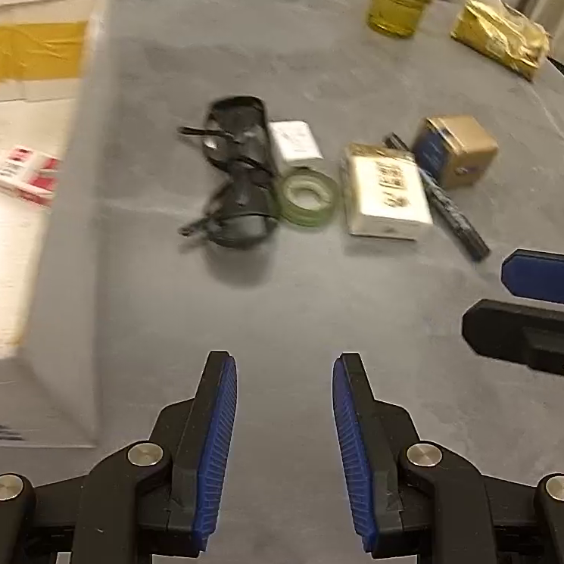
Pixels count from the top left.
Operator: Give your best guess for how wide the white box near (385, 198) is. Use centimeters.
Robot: 6.1
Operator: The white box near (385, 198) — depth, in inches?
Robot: 12.7
